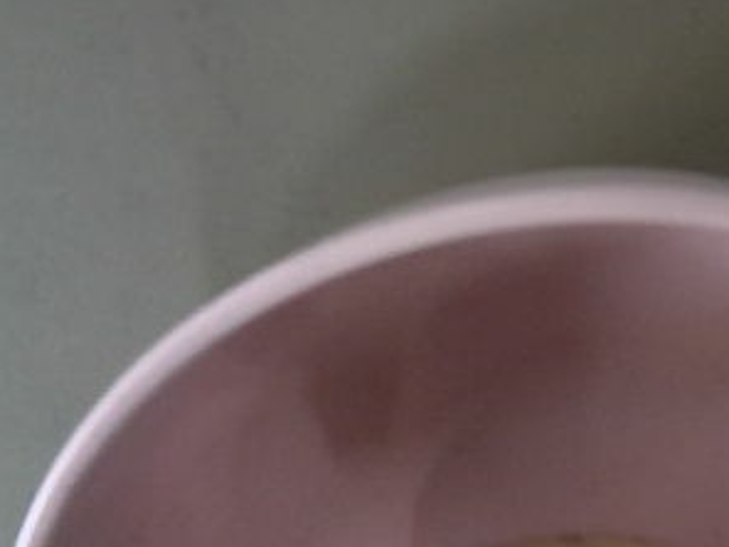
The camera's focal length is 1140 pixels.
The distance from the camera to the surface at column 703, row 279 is 14.1 cm.
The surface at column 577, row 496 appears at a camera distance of 16.7 cm.
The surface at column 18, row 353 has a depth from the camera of 18.0 cm.
